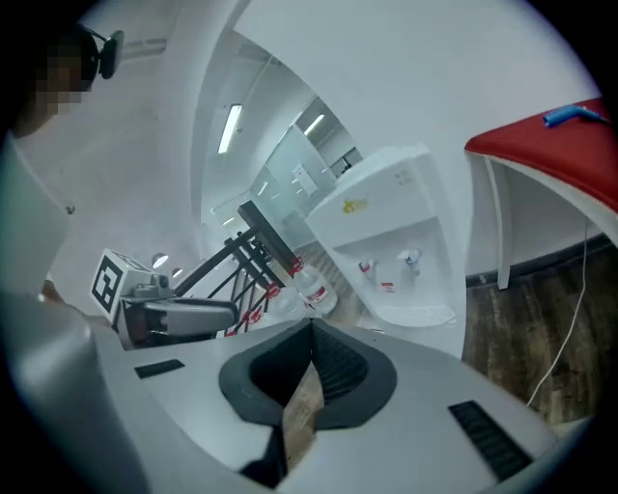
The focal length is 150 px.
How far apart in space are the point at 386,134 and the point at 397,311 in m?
0.653

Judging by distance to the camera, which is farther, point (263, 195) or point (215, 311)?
point (263, 195)

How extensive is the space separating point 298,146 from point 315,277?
8.742ft

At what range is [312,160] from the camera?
261.4 centimetres

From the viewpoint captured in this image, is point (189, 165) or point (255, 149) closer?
point (189, 165)

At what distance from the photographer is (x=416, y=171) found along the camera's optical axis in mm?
166

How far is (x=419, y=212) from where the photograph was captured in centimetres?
19.9

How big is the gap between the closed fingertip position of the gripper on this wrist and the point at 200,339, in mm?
148

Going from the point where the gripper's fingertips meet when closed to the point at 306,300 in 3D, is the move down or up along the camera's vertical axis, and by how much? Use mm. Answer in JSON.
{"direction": "down", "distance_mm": 407}

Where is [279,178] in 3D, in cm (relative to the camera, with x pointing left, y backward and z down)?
(74.6, -327.8, -169.2)

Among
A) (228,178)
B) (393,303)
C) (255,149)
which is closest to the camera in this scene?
(393,303)

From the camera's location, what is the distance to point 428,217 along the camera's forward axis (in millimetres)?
194

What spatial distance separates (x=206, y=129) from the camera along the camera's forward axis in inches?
40.95

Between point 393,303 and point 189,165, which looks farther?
point 189,165

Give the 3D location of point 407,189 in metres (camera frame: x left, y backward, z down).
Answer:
(-0.148, -0.188, -0.090)

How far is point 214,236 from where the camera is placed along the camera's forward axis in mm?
3262

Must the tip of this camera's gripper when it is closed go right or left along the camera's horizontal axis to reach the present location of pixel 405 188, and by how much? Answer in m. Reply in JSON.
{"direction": "right", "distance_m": 0.151}

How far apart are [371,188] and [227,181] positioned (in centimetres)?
461.9

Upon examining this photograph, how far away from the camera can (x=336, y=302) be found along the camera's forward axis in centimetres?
130.5

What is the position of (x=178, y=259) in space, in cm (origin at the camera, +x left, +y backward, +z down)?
(495.4, -435.4, 37.6)

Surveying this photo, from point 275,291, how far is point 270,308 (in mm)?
132

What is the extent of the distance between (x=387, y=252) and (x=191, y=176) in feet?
7.681

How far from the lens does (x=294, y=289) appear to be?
1200 millimetres

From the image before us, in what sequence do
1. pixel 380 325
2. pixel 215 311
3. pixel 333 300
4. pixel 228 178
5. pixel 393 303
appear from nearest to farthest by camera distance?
1. pixel 215 311
2. pixel 393 303
3. pixel 380 325
4. pixel 333 300
5. pixel 228 178

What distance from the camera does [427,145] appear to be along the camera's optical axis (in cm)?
39.1

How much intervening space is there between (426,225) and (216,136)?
11.131 feet

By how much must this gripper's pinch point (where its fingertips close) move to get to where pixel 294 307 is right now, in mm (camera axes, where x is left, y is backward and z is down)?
(125, -1015, 416)
